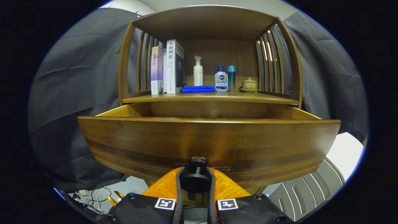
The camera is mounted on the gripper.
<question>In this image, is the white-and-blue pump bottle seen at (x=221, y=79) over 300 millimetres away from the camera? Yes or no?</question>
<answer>Yes</answer>
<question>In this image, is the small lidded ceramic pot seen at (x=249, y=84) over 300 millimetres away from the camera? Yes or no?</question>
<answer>Yes</answer>
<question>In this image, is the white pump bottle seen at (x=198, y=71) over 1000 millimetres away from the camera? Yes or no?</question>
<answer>No</answer>
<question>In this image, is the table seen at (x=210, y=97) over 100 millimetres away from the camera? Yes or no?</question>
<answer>Yes</answer>
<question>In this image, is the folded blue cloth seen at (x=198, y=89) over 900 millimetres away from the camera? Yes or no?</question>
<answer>No</answer>
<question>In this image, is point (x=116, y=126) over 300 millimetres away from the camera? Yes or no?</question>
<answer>No</answer>
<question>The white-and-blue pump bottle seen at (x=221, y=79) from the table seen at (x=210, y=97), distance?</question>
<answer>264 millimetres</answer>
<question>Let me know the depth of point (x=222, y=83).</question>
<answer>504 millimetres</answer>
